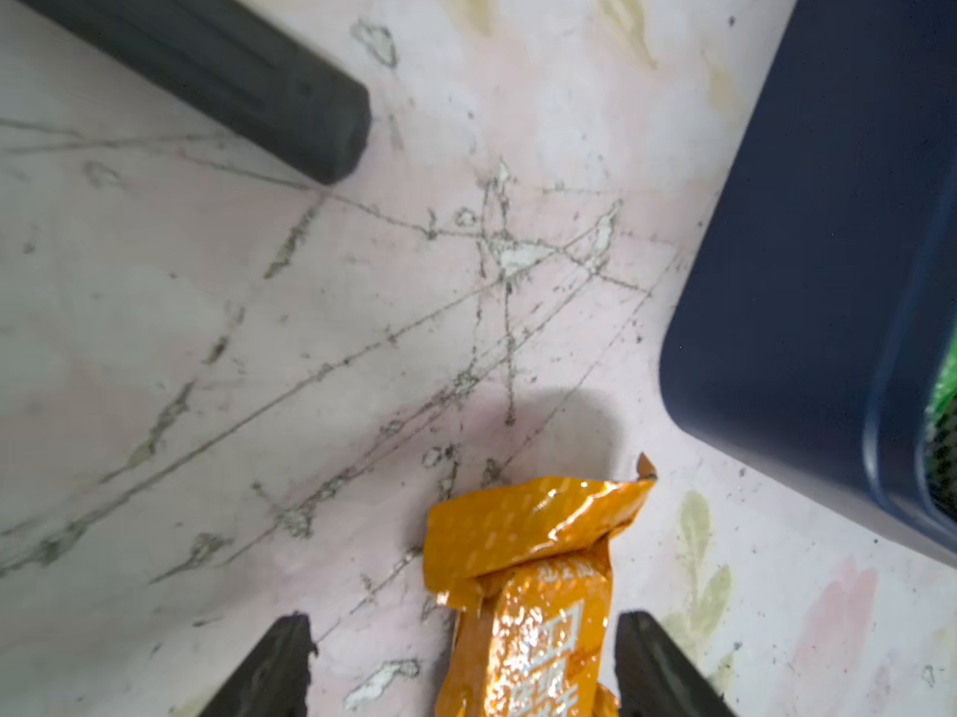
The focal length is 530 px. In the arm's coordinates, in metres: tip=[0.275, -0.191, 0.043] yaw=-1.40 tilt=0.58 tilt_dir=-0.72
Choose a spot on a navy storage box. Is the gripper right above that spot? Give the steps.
Navy storage box: at (847, 233)
Spot straight below the gripper: (420, 585)
Error right in the image: about 0.088 m
Error up in the image: about 0.071 m
Image right, in the arm's axes = (cos(yaw), sin(yaw)) = (cos(-1.40), sin(-1.40)) = (0.170, -0.985)
Image up, in the arm's axes = (-sin(yaw), cos(yaw)) = (0.985, 0.170)
Move = error right * image right + error up * image up = 0.088 * (0.170, -0.985) + 0.071 * (0.985, 0.170) = (0.085, -0.075) m
Goal = tip + move = (0.275, -0.191) + (0.085, -0.075) = (0.360, -0.266) m
Length of the move = sqrt(0.085^2 + (-0.075)^2) = 0.113 m
Lined up (within 0.02 m)? 0.113 >= 0.02, so no
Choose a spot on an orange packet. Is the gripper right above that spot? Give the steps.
Orange packet: at (518, 543)
Spot straight below the gripper: (420, 585)
Error right in the image: about 0.019 m
Error up in the image: about 0.010 m
Image right, in the arm's axes = (cos(yaw), sin(yaw)) = (cos(-1.40), sin(-1.40)) = (0.170, -0.985)
Image up, in the arm's axes = (-sin(yaw), cos(yaw)) = (0.985, 0.170)
Move = error right * image right + error up * image up = 0.019 * (0.170, -0.985) + 0.010 * (0.985, 0.170) = (0.013, -0.017) m
Goal = tip + move = (0.275, -0.191) + (0.013, -0.017) = (0.288, -0.208) m
Length of the move = sqrt(0.013^2 + (-0.017)^2) = 0.021 m
Lined up (within 0.02 m)? 0.021 >= 0.02, so no
